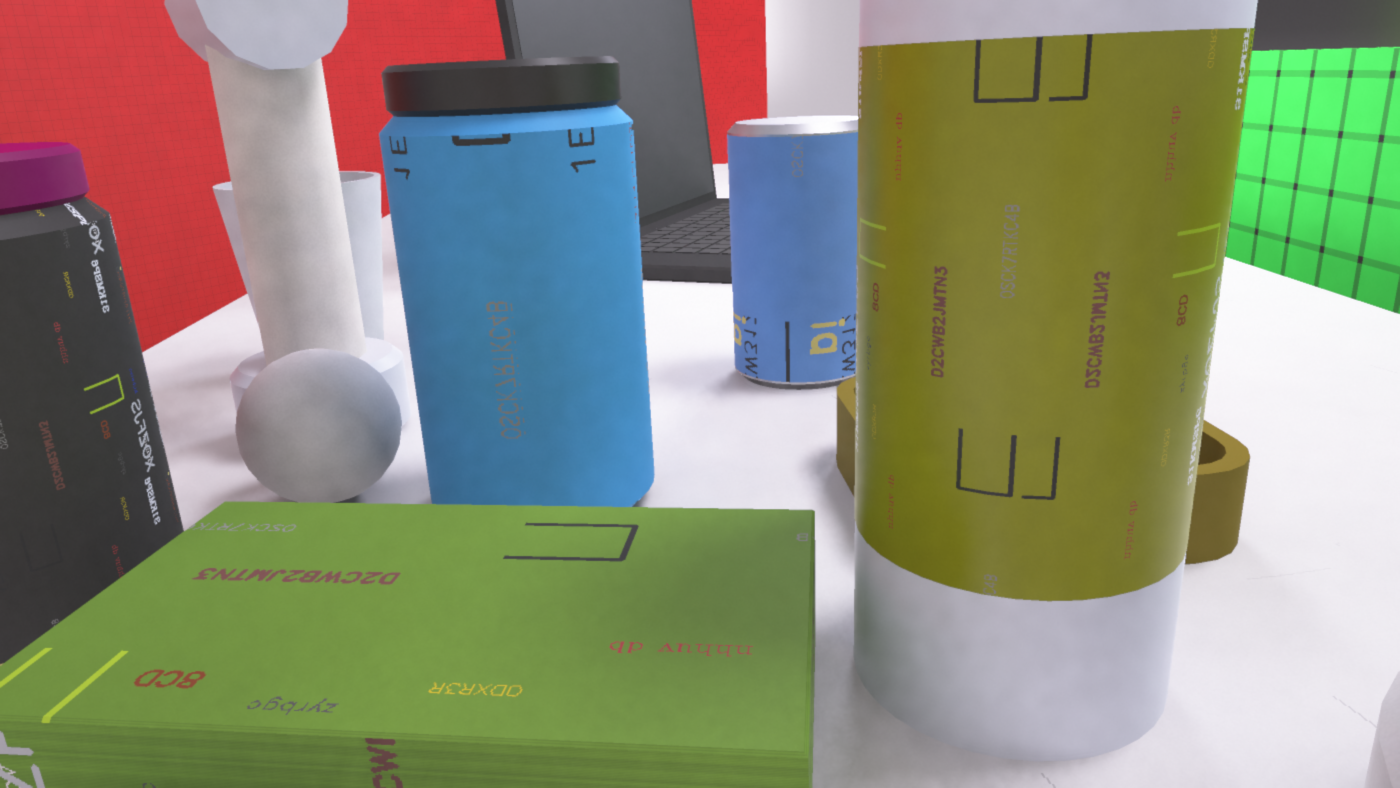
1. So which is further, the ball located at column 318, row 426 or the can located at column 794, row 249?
can
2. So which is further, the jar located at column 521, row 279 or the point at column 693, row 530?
jar located at column 521, row 279
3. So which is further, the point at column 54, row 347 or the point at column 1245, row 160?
point at column 1245, row 160
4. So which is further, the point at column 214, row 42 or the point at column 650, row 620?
point at column 214, row 42
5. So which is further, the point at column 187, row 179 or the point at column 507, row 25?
point at column 187, row 179
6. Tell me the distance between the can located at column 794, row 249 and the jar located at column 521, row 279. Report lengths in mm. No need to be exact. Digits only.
177
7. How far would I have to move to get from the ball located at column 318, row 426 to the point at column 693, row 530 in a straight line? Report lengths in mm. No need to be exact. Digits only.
154
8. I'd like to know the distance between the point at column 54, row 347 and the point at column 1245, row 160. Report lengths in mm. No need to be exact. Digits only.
826
